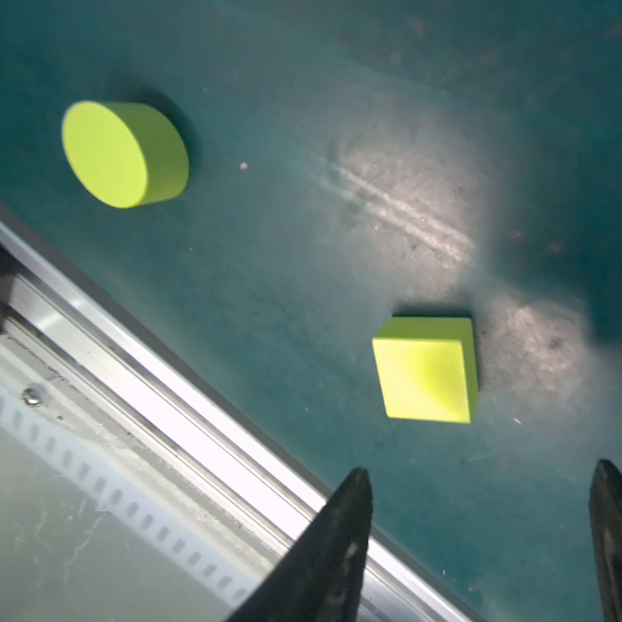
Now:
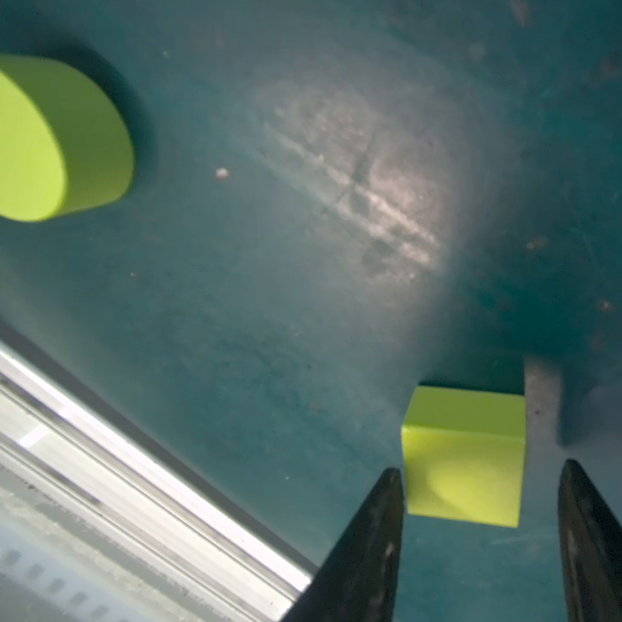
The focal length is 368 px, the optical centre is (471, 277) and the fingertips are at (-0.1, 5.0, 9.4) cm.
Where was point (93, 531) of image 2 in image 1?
[172, 470]
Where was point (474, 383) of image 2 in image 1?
[433, 312]
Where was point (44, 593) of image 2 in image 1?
[139, 529]
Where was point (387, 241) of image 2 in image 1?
[355, 202]
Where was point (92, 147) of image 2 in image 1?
[163, 156]
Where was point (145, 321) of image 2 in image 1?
[200, 284]
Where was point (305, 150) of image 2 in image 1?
[296, 142]
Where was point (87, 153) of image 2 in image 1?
[160, 160]
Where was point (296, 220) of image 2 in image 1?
[294, 194]
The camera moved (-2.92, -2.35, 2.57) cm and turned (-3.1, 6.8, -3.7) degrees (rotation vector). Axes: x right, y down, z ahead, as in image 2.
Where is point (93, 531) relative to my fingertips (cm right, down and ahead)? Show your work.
In image 1: (172, 470)
Lens distortion: small
Without the rotation = (172, 470) rotated by (3.1, -6.8, 3.7) degrees = (88, 443)
Disparity in y = 443 - 531 = -88 px
Pixels from centre = 443 - 277 = 166 px
Depth = (focal length × move down - pixels from centre × move ahead) / disparity = (368 × (-2.35) - 166 × 2.57) / (-88) = (-864.8 - 426.62) / (-88) = -1291.42 / (-88) = 14.7 cm
Right of the camera ≈ -15.1 cm
Down from the camera ≈ 9.6 cm
From the fingertips = (right, down, depth) - fingertips = (-15.1, 9.6, 14.7) - (-0.1, 5.0, 9.4) = (-15.0, 4.6, 5.3) cm
If I closed now, would that point be between the fingertips? no
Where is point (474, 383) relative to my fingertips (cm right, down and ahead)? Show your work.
In image 1: (433, 312)
Lens distortion: small
Without the rotation = (433, 312) rotated by (3.1, -6.8, 3.7) degrees = (387, 288)
Disparity in y = 288 - 383 = -95 px
Pixels from centre = 288 - 277 = 11 px
Depth = (focal length × move down - pixels from centre × move ahead) / disparity = (368 × (-2.35) - 11 × 2.57) / (-95) = (-864.8 - 28.27) / (-95) = -893.07 / (-95) = 9.4 cm
Right of the camera = (x - centre x) × depth / focal length = (474 - 471) × 9.4 / 368 = 0.1 cm
Down from the camera = (y - centre y) × depth / focal length = (383 - 277) × 9.4 / 368 = 2.7 cm
From the fingertips = (right, down, depth) - fingertips = (0.1, 2.7, 9.4) - (-0.1, 5.0, 9.4) = (0.2, -2.3, 0.0) cm
If I closed now, would that point be between the fingertips? no
